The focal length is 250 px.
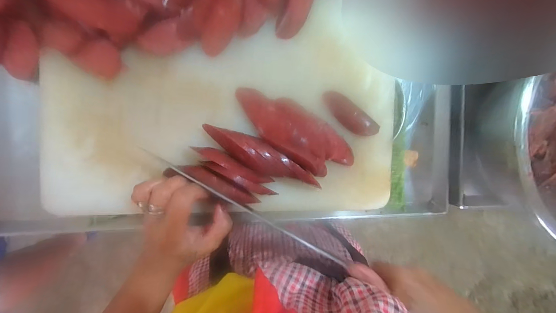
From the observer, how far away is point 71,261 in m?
1.053

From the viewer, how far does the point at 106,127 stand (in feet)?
0.980

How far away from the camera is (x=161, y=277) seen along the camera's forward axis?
281 millimetres

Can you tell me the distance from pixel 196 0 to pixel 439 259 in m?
1.716

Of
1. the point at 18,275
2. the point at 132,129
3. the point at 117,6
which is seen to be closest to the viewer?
the point at 117,6

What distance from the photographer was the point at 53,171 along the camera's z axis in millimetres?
290

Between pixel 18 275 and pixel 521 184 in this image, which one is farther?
pixel 18 275

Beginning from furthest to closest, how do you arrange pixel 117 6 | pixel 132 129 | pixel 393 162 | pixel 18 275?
pixel 18 275, pixel 393 162, pixel 132 129, pixel 117 6

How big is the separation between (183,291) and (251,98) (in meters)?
0.313

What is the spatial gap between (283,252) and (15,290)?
4.147 feet

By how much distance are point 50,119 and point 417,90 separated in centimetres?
48.4

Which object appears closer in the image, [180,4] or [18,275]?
[180,4]

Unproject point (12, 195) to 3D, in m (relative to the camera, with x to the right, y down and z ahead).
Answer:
(-0.452, 0.067, 0.428)

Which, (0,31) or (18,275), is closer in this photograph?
(0,31)

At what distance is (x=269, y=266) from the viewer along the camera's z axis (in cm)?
25.5

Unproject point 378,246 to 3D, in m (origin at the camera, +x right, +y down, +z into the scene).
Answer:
(0.528, 0.475, 1.318)

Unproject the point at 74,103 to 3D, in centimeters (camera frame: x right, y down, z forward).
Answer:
(-23.4, -6.1, 29.0)

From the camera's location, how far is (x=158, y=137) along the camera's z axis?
307 millimetres

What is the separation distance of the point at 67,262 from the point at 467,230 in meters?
1.995

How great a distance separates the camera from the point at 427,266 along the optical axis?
1449mm

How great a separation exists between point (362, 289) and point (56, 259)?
1288mm

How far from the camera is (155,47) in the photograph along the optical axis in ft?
0.975

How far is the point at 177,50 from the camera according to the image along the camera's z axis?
0.305 meters
